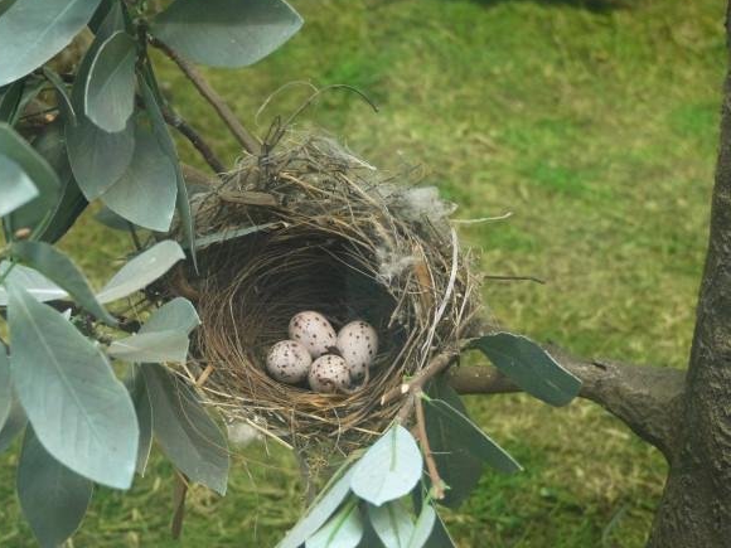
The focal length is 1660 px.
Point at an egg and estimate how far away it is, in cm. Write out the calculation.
Position in the image: (358, 347)
Endpoints: (357, 321), (359, 378)
Size in pixels = √((359 - 357)² + (378 - 321)²) = 57 px
True size ≈ 2.5 cm
Depth = focal length · true size / size in pixels = 1660 · 2.5 / 57 = 72.8 cm
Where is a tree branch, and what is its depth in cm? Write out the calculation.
Position in the image: (606, 389)
Endpoints: (450, 369), (682, 407)
Size in pixels = √((682 - 450)² + (407 - 369)²) = 235 px
True size ≈ 9.5 cm
Depth = focal length · true size / size in pixels = 1660 · 9.5 / 235 = 67.1 cm
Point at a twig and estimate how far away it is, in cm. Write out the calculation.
Position in the image: (212, 98)
Endpoints: (154, 37), (260, 153)
Size in pixels = √((260 - 154)² + (153 - 37)²) = 157 px
True size ≈ 6.7 cm
Depth = focal length · true size / size in pixels = 1660 · 6.7 / 157 = 70.8 cm
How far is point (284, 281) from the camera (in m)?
0.759
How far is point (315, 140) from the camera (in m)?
0.705
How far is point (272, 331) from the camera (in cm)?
77.1
